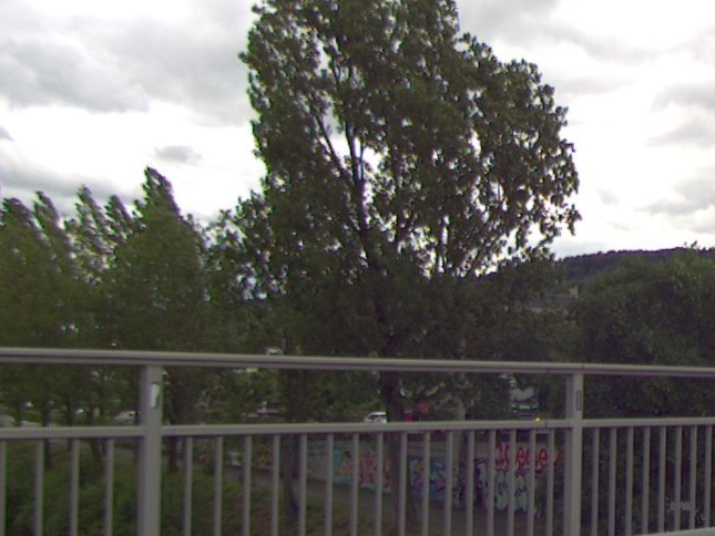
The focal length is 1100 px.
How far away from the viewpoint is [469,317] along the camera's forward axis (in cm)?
5005

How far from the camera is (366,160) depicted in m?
53.6

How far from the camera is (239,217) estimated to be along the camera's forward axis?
198 ft

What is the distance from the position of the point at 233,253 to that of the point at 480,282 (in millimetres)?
12555

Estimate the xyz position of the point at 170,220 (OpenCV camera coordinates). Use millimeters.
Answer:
(-10146, -2427, 66570)

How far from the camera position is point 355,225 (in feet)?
152

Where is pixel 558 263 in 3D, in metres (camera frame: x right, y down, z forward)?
(8.59, -0.28, 47.02)

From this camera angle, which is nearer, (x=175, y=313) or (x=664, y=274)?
(x=664, y=274)

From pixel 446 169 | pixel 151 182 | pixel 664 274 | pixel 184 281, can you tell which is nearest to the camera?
pixel 664 274

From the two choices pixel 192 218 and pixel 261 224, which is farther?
pixel 192 218

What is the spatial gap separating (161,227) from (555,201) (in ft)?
82.1

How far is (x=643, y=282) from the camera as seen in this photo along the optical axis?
35030mm

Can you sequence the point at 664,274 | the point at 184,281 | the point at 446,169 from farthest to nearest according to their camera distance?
1. the point at 184,281
2. the point at 446,169
3. the point at 664,274

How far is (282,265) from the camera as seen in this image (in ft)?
157

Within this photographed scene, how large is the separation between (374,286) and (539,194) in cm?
805

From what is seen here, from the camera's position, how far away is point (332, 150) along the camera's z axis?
2055 inches

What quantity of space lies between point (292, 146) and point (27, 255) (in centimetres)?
4161

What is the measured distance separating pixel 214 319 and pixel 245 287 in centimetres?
451

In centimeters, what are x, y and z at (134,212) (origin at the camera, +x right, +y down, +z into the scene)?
(-1413, -340, 7831)

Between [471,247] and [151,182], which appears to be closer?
[471,247]

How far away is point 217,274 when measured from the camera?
59.0 meters

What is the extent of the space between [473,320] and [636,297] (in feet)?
56.1

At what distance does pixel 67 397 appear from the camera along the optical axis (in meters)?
81.6
